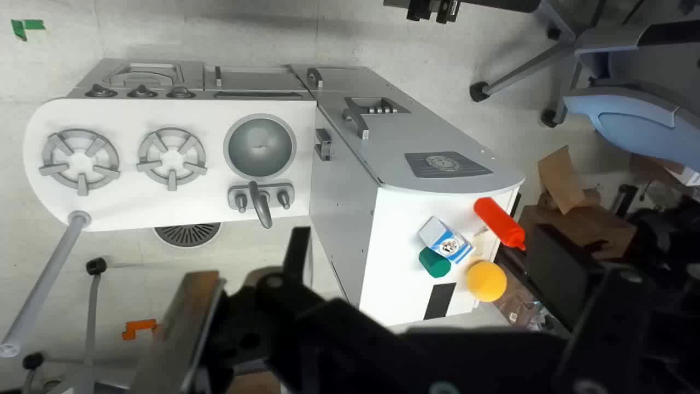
am i right that the surface at (360, 332) is further from camera than the surface at (87, 65)
Write 1 for yes and 0 for no.

0

What's the depth to the surface at (545, 79)? Answer in cm.

158.6 cm

Give me the difference in range between the surface at (550, 142) and the surface at (227, 362), the first being farther. Answer in cm.

165.9 cm

